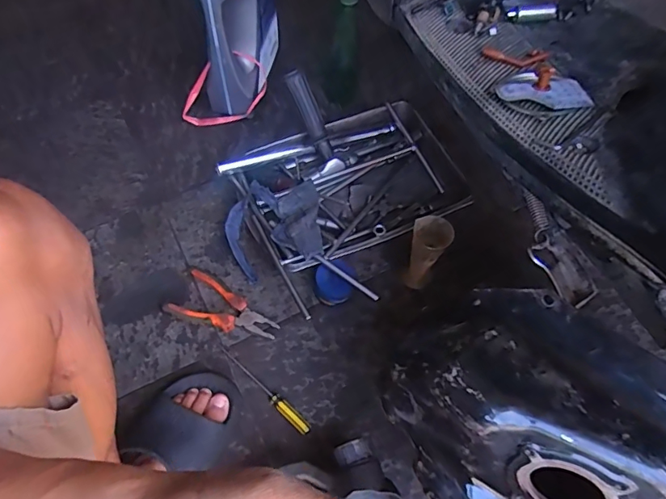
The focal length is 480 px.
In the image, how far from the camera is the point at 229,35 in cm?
77.2

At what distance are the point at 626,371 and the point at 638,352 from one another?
0.060 ft

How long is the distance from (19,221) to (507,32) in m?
0.604

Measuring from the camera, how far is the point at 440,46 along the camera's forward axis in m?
0.636

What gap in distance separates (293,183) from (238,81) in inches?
8.73

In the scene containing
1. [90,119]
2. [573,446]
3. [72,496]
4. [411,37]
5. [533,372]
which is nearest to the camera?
[72,496]

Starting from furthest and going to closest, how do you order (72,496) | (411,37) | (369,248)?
(369,248) > (411,37) > (72,496)

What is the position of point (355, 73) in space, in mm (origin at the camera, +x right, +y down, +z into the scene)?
(38, -319, 872)

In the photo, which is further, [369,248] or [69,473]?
[369,248]

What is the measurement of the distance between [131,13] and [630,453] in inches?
45.77

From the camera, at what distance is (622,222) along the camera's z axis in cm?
41.5

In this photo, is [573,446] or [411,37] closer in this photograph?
[573,446]

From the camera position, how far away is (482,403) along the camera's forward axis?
1.385 ft

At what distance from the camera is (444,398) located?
0.447 m

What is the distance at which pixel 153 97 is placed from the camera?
928 mm

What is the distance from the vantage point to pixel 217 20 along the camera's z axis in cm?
73.1

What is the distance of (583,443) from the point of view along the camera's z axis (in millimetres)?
394

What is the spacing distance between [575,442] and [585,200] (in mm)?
204

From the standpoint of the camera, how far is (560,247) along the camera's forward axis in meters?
0.522

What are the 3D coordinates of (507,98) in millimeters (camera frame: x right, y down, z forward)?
(189, -165, 542)

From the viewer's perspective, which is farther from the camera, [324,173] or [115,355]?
[324,173]

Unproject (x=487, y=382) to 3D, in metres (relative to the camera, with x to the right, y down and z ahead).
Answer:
(0.134, 0.116, 0.432)

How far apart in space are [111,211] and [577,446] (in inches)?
28.82
